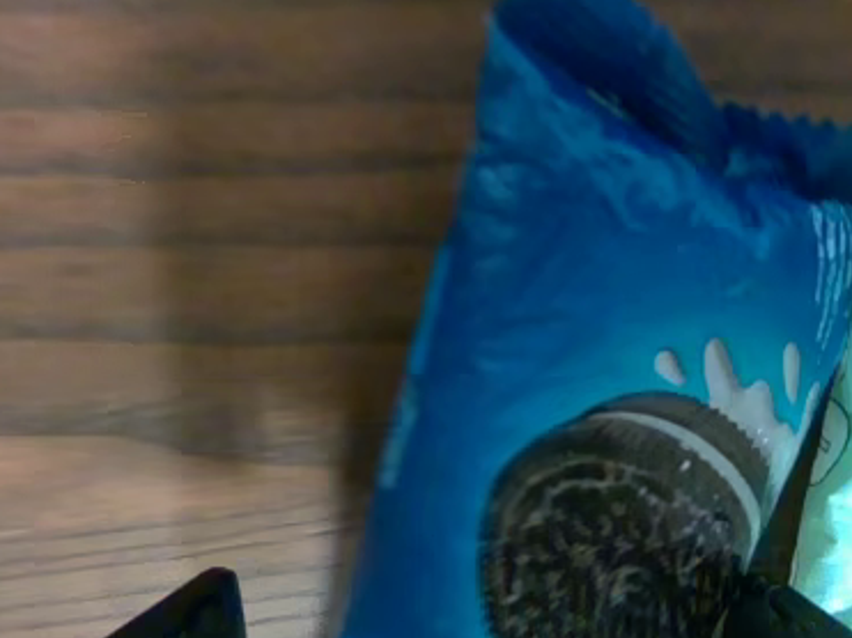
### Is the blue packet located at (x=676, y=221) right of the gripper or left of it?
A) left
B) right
B

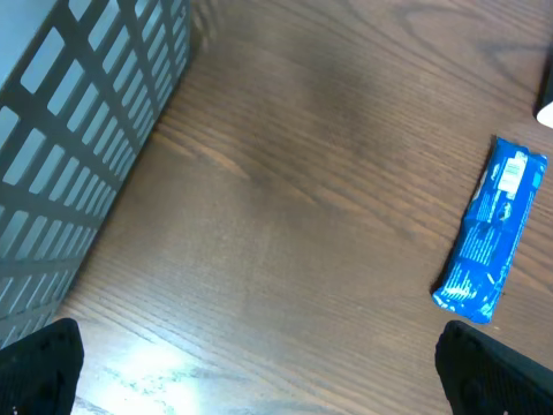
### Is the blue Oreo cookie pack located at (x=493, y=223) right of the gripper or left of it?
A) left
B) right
B

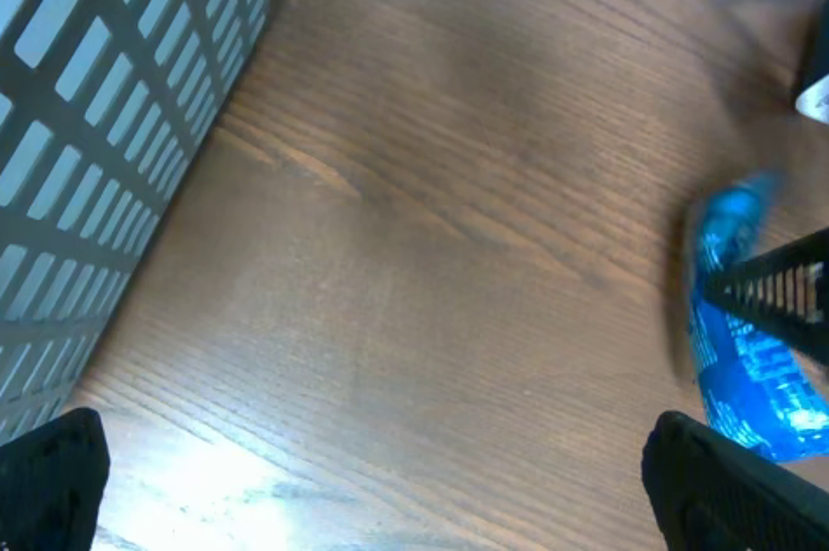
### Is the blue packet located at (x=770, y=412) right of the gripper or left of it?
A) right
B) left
A

